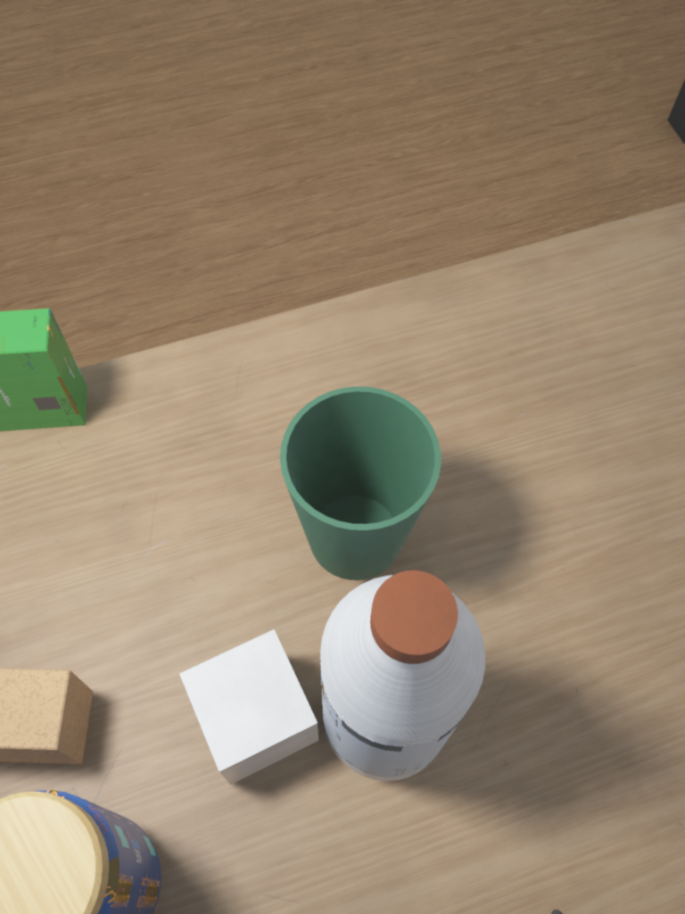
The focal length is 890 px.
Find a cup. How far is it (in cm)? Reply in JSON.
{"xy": [359, 477], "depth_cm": 50.7}
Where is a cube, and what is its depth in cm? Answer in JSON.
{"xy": [251, 707], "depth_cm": 42.3}
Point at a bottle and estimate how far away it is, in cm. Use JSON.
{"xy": [398, 673], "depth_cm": 32.2}
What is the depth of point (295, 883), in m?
0.435
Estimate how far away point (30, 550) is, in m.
0.511
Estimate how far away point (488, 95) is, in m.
1.865
